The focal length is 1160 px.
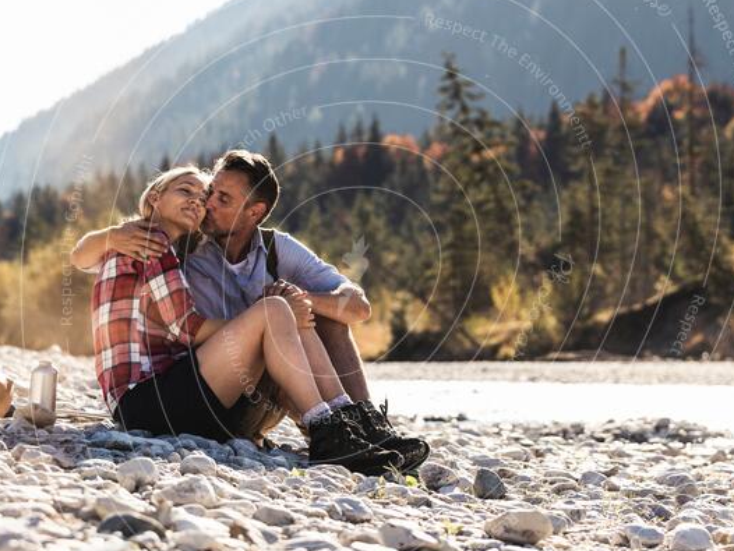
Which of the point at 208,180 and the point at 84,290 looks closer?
the point at 208,180

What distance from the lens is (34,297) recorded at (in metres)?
31.5

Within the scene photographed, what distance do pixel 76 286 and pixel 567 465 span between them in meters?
25.9

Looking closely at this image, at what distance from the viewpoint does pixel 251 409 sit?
21.2 feet

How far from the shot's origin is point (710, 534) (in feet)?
17.4

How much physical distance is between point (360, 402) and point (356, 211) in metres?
46.7

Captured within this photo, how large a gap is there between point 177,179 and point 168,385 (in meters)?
1.12

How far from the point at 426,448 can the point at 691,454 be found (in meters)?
3.88

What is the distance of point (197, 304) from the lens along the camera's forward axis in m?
6.43

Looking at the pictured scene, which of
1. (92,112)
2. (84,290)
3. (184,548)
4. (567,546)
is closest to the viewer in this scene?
(184,548)

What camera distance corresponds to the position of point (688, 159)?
1882 inches

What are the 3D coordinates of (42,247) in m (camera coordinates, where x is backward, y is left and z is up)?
(-37.88, 10.66, 0.92)

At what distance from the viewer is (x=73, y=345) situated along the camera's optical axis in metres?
32.1

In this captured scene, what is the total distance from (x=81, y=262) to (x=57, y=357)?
13461 millimetres

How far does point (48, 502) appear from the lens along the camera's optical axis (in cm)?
425

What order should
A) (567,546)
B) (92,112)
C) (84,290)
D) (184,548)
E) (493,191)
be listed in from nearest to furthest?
(184,548) → (567,546) → (92,112) → (84,290) → (493,191)

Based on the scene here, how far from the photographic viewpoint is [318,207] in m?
57.4

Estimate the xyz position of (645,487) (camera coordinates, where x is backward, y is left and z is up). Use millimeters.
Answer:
(-6882, -1661, -1266)

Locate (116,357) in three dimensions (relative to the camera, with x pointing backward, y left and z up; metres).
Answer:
(-6.28, 1.37, -0.45)

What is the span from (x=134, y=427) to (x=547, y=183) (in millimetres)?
63185

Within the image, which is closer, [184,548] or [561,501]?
[184,548]

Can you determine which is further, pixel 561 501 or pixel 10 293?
pixel 10 293

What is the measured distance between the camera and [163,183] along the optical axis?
6108 mm
